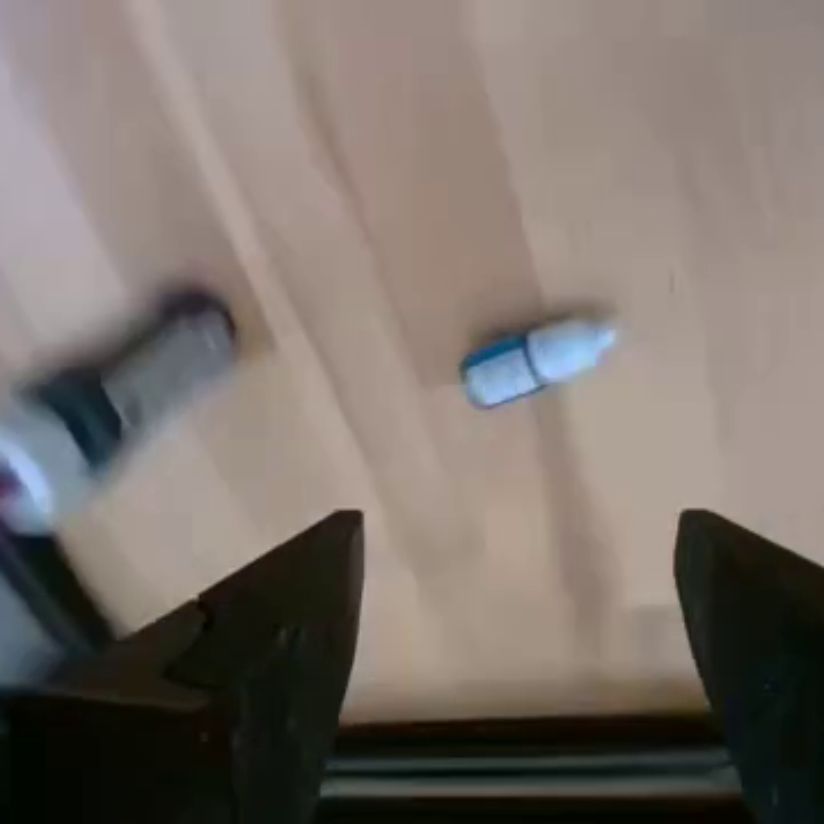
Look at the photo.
how far left or right do the fingers have to go to be in line with the bigger bottle at (94, 417) Left: 10.5 centimeters.
Forward gap along the gripper's axis between gripper tips and the bigger bottle at (94, 417)? 8.5 centimeters.
Ignoring left-right and up-down, how far ahead of the fingers along the gripper's axis is the small blue-capped bottle at (539, 360)? 11.8 centimeters.
